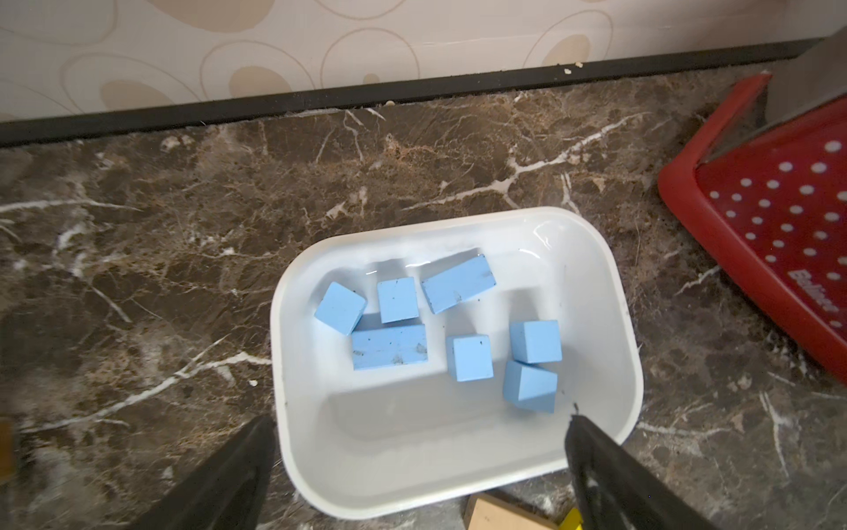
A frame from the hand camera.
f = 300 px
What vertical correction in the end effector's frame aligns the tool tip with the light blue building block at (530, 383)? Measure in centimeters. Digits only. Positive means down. 9.3
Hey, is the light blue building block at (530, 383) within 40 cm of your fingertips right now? Yes.
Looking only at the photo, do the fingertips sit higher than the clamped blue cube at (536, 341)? No.
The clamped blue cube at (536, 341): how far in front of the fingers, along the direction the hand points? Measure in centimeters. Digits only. 12.2
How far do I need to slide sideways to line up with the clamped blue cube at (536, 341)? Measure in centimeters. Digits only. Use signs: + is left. -9.2
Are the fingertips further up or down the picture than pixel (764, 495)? Up.
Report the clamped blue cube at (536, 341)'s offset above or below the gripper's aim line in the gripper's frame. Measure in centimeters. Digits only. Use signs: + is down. 7.0
